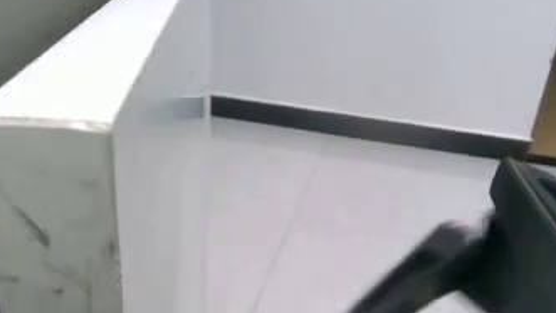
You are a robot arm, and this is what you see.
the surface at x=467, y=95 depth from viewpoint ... 157 cm
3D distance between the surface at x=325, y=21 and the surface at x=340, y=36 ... 6 cm
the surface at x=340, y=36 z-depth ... 156 cm
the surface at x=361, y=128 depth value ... 163 cm
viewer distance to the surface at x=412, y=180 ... 147 cm
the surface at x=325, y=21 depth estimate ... 155 cm
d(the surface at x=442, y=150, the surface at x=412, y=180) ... 24 cm
